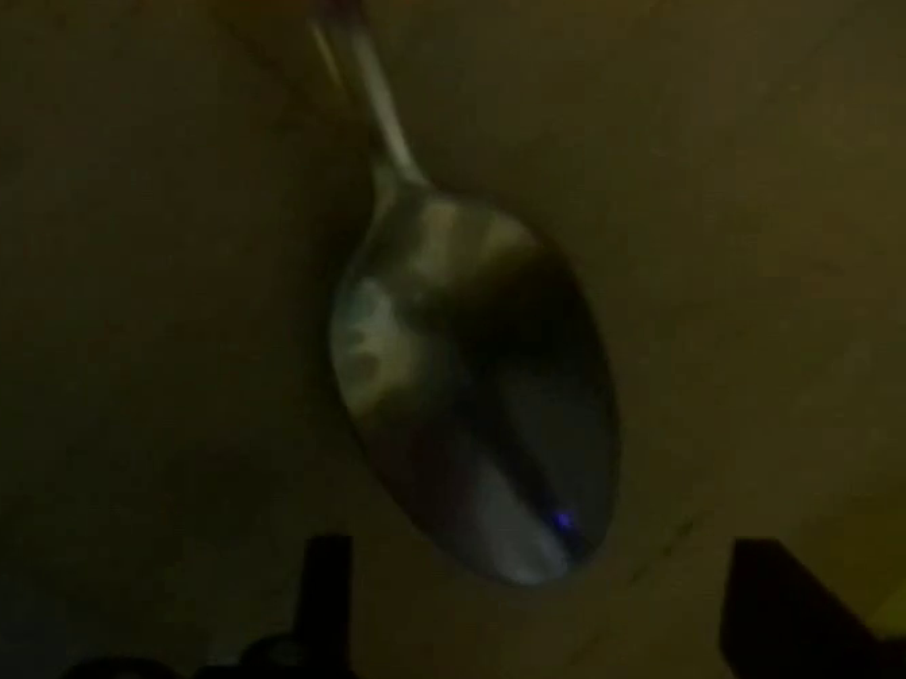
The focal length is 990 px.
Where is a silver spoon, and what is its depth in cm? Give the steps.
Position in the image: (475, 389)
Opposite edges: (328, 329), (554, 243)
Span in the image = sqrt((554 - 328)^2 + (329 - 243)^2) = 242 px
Physical span ≈ 3.6 cm
Distance from the camera = focal length * physical span / span in the image = 990 * 3.6 / 242 = 14.7 cm
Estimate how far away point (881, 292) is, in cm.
17.1
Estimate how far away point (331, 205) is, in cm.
14.7
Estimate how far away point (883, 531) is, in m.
0.198
